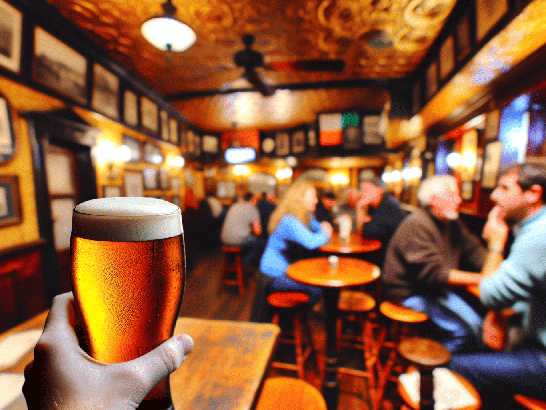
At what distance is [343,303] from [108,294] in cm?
239

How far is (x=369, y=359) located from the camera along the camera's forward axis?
240 cm

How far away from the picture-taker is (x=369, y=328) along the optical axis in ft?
8.19

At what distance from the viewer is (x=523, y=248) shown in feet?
5.09

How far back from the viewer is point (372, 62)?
4.21 metres

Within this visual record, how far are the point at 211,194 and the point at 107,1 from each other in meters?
7.15

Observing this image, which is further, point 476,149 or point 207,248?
point 207,248

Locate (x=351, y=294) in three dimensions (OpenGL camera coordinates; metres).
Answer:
(0.81, -0.92, -2.73)

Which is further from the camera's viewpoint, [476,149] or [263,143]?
[263,143]

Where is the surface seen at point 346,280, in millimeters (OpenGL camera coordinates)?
(567, -588, -2048)

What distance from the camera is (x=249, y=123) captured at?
8070 millimetres

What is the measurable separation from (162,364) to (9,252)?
10.3 ft

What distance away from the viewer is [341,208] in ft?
18.0

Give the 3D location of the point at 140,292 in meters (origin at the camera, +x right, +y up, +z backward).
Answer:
(-0.26, -0.17, -0.51)

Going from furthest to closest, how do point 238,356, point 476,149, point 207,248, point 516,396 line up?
point 207,248 → point 476,149 → point 516,396 → point 238,356

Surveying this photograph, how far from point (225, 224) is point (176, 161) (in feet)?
9.96

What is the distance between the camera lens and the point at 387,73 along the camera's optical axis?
15.3ft

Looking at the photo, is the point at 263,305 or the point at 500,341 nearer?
the point at 500,341

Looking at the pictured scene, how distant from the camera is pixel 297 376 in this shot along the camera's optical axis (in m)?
2.40

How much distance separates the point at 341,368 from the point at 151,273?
2.38 m

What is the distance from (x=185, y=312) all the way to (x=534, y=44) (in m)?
4.75

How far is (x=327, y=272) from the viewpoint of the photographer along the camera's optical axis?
7.55 ft

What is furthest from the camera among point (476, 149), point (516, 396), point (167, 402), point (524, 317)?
point (476, 149)
